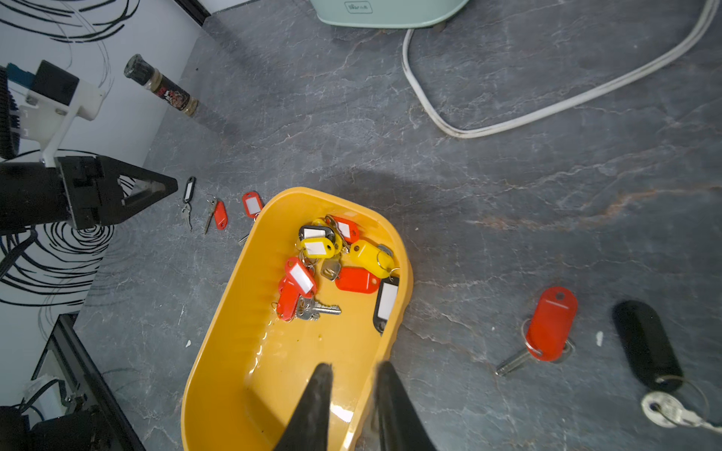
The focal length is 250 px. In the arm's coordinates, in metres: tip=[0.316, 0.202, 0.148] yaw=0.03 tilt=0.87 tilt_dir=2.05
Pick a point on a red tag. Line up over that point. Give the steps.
Red tag: at (552, 320)
Spot straight below the gripper: (430, 335)
Gap right in the image ≈ 0.084 m
Gap up in the image ≈ 0.014 m
Image right, in the arm's axes = (cos(yaw), sin(yaw)) = (cos(0.03), sin(0.03)) = (1.000, 0.030)
Image up, in the arm's axes = (-sin(yaw), cos(yaw)) = (-0.030, 1.000)
Move = gap right × image right + gap up × image up = 0.084 × (1.000, 0.030) + 0.014 × (-0.030, 1.000) = (0.084, 0.017) m
Goal = tip + move = (0.316, 0.202) + (0.084, 0.017) = (0.400, 0.219) m
Length of the move = √(0.084² + 0.017²) = 0.086 m
Lined up already (within 0.02 m)? 0.086 ≥ 0.02, so no
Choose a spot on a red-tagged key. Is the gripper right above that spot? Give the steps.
Red-tagged key: at (357, 280)
Spot straight below the gripper: (430, 335)
Gap right in the image ≈ -0.067 m
Gap up in the image ≈ 0.045 m
Image right, in the arm's axes = (cos(yaw), sin(yaw)) = (cos(0.03), sin(0.03)) = (1.000, 0.030)
Image up, in the arm's axes = (-sin(yaw), cos(yaw)) = (-0.030, 1.000)
Move = gap right × image right + gap up × image up = -0.067 × (1.000, 0.030) + 0.045 × (-0.030, 1.000) = (-0.068, 0.043) m
Goal = tip + move = (0.316, 0.202) + (-0.068, 0.043) = (0.248, 0.245) m
Length of the move = √((-0.068)² + 0.043²) = 0.080 m
Lined up (within 0.02 m)? 0.080 ≥ 0.02, so no
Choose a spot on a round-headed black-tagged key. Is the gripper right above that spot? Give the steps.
Round-headed black-tagged key: at (643, 335)
Spot straight below the gripper: (430, 335)
Gap right in the image ≈ 0.129 m
Gap up in the image ≈ 0.006 m
Image right, in the arm's axes = (cos(yaw), sin(yaw)) = (cos(0.03), sin(0.03)) = (1.000, 0.030)
Image up, in the arm's axes = (-sin(yaw), cos(yaw)) = (-0.030, 1.000)
Move = gap right × image right + gap up × image up = 0.129 × (1.000, 0.030) + 0.006 × (-0.030, 1.000) = (0.129, 0.010) m
Goal = tip + move = (0.316, 0.202) + (0.129, 0.010) = (0.445, 0.212) m
Length of the move = √(0.129² + 0.010²) = 0.129 m
Lined up (within 0.02 m)? 0.129 ≥ 0.02, so no
